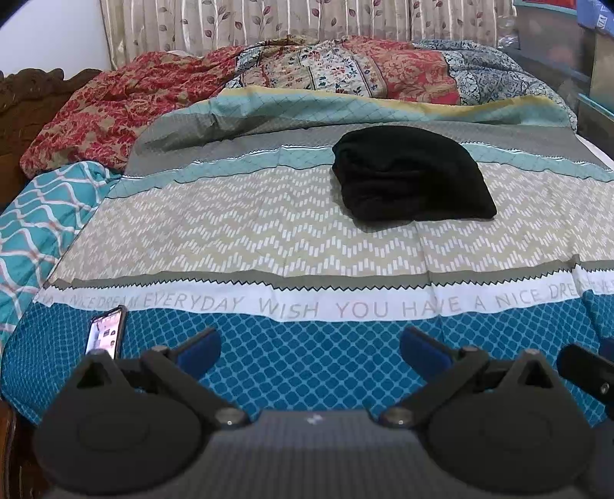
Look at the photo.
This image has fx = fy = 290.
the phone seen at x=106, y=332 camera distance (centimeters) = 28.4
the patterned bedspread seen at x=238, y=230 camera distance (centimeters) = 39.1
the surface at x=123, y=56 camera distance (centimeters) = 89.1
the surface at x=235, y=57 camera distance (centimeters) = 77.2
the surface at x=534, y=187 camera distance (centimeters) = 39.8
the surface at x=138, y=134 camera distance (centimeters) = 65.5
